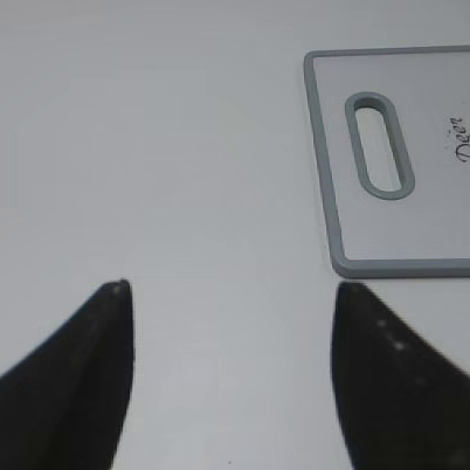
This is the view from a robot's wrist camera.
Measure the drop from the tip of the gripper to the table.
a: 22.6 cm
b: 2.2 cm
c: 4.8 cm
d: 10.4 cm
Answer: a
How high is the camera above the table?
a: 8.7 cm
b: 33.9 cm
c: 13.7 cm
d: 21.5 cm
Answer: b
